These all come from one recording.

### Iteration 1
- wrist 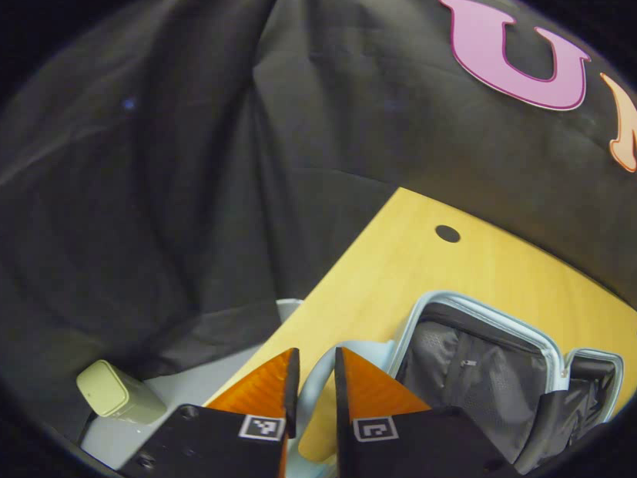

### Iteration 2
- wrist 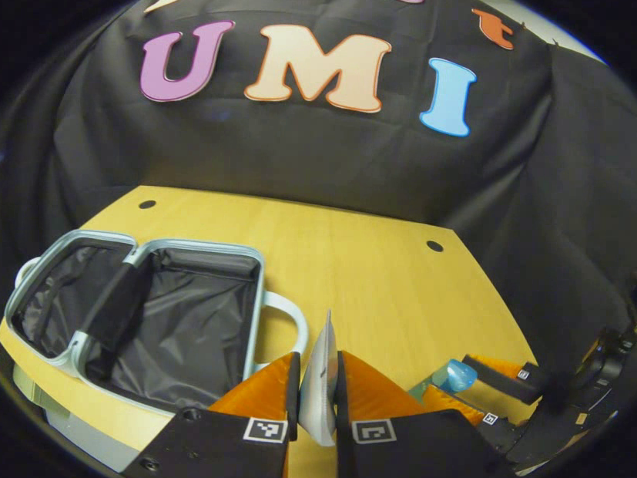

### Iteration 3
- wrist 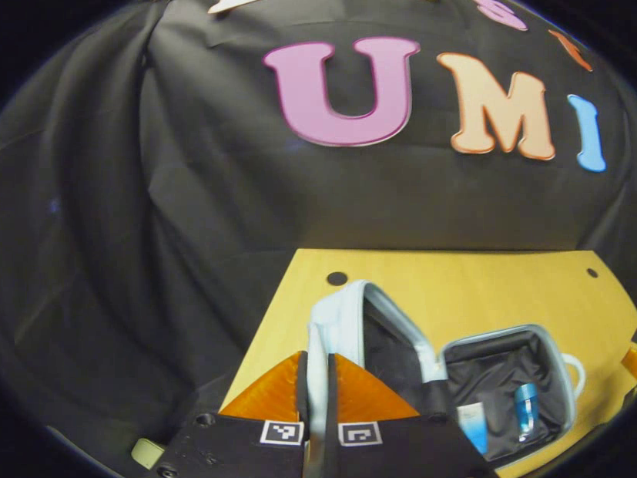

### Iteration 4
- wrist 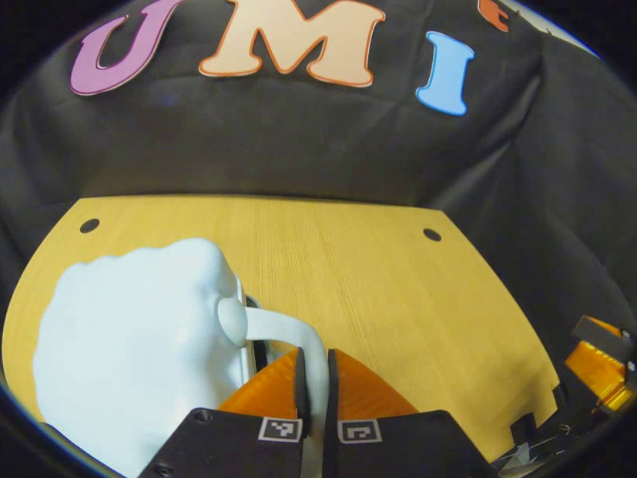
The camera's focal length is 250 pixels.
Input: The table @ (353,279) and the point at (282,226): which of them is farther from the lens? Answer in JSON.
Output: {"value": "point at (282,226)"}
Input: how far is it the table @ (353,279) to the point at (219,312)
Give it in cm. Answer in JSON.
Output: {"value_cm": 31}
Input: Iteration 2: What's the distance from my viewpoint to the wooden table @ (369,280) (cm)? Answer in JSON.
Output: {"value_cm": 48}
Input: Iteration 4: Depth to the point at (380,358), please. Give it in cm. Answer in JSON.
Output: {"value_cm": 30}
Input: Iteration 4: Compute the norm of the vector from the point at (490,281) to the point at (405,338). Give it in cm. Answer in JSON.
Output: {"value_cm": 33}
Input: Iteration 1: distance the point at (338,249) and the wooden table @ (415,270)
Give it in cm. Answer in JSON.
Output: {"value_cm": 44}
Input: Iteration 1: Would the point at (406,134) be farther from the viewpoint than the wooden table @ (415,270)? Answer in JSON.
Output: {"value": true}
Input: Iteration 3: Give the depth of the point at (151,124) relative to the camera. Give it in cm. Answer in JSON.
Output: {"value_cm": 47}
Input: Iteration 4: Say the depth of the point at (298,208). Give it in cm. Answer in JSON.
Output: {"value_cm": 58}
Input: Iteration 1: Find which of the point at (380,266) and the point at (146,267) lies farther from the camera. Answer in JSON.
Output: {"value": "point at (146,267)"}
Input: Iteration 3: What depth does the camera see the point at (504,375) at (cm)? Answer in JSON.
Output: {"value_cm": 27}
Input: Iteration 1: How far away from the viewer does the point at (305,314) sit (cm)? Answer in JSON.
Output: {"value_cm": 26}
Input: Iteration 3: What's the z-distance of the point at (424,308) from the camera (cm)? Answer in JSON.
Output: {"value_cm": 46}
